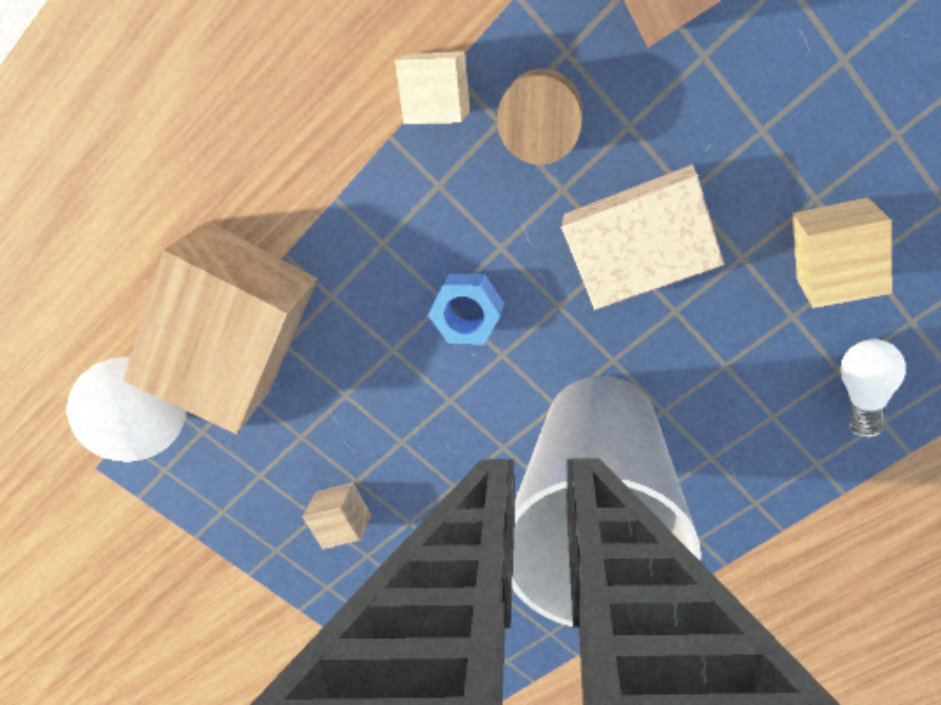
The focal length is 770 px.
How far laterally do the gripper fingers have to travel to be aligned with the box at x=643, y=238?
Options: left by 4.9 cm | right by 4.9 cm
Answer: right by 4.9 cm
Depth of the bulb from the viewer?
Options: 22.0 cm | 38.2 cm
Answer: 38.2 cm
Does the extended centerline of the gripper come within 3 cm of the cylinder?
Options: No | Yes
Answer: Yes
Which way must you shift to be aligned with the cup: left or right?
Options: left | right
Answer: right
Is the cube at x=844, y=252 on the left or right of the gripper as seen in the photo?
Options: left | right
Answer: right
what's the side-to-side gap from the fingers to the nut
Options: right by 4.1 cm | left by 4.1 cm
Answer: left by 4.1 cm
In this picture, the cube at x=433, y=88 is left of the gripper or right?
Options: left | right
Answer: left
